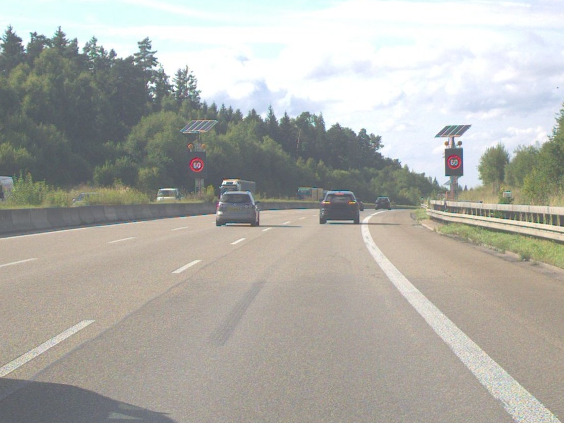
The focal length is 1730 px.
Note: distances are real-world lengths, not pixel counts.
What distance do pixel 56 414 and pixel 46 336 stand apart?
20.1 ft

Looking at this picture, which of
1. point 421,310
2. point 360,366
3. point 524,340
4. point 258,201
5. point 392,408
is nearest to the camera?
point 392,408

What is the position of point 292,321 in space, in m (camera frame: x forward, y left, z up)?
(19.84, -0.12, -1.26)

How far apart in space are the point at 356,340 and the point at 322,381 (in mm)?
3880

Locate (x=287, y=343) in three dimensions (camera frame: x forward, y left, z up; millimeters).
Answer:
(17222, -57, -1304)

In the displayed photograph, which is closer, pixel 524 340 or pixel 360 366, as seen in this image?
pixel 360 366

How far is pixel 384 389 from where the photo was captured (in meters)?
13.4

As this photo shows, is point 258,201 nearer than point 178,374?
No

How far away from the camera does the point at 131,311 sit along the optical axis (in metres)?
21.3

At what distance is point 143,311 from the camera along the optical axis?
70.0 feet

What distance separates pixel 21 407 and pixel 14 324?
280 inches

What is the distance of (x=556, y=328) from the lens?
63.1 ft

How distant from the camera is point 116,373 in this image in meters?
14.3

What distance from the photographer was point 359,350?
54.5 ft

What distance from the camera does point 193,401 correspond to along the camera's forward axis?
1258 cm

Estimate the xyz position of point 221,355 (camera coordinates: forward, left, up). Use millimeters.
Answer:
(16063, 558, -1323)

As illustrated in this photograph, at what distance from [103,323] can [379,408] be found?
25.1 feet

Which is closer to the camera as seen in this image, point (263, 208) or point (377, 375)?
point (377, 375)

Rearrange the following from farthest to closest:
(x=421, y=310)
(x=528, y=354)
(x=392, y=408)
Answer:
(x=421, y=310) → (x=528, y=354) → (x=392, y=408)

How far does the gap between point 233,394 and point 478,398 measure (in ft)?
6.01

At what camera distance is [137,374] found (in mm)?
14276

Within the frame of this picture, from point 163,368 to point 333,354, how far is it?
6.66ft

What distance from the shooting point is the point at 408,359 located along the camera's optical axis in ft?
51.6
